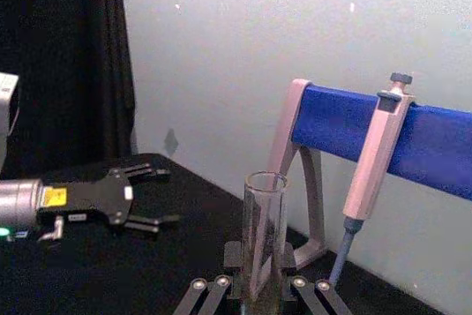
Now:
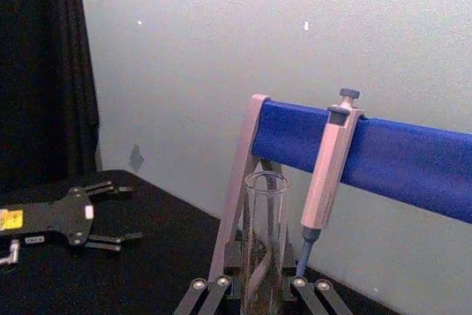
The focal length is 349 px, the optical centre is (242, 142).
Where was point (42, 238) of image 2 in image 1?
[84, 216]
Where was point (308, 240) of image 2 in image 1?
[349, 231]
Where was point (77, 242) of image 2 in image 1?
[117, 221]
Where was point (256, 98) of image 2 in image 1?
[297, 83]
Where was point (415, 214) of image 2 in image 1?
[465, 209]
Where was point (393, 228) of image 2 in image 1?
[439, 223]
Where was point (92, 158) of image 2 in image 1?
[127, 141]
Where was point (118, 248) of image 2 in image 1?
[156, 229]
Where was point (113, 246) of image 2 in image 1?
[151, 227]
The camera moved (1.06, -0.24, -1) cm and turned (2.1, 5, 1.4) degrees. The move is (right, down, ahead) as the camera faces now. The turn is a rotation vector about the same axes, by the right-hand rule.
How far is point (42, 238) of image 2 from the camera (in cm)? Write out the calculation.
In image 1: (84, 216)
Lens distortion: small
With the camera's turn undone = (84, 216) rotated by (-2.1, -5, -1.4) degrees = (46, 238)
Shift in x = 46 - 42 = 4 px, too small to triangulate
Estimated depth ~ 37.8 cm
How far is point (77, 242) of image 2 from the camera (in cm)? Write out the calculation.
In image 1: (117, 221)
Lens distortion: small
With the camera's turn undone = (117, 221) rotated by (-2.1, -5, -1.4) degrees = (82, 241)
Shift in x = 82 - 77 = 5 px, too small to triangulate
Estimated depth ~ 37.1 cm
